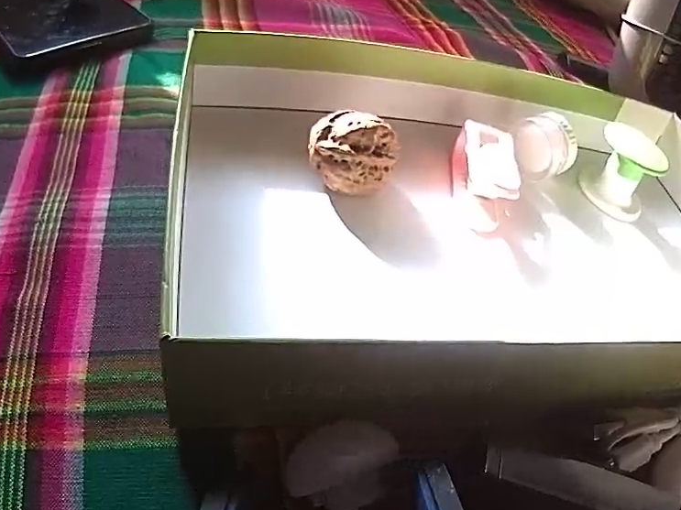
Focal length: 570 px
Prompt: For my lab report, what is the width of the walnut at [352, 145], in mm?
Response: 31 mm

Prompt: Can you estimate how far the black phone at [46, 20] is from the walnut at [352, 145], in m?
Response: 0.193 m

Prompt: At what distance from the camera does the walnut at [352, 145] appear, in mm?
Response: 177 mm

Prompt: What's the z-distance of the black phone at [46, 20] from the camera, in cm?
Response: 23.4 cm

